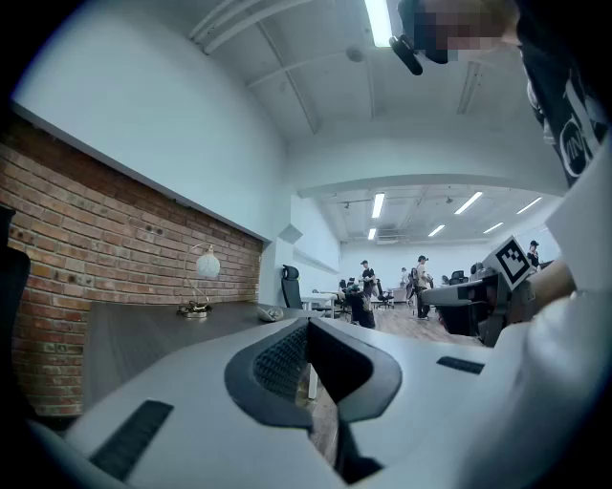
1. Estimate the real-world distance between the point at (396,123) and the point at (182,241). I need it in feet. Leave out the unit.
9.5
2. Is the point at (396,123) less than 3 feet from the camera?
no
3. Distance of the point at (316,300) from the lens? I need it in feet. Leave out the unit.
6.8
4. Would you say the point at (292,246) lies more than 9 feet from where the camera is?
no
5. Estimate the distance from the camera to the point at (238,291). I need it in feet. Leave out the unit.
4.2
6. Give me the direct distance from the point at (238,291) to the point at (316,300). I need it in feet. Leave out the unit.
4.0
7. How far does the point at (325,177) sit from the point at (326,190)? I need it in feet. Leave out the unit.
0.6
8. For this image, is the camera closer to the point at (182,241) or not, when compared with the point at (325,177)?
yes
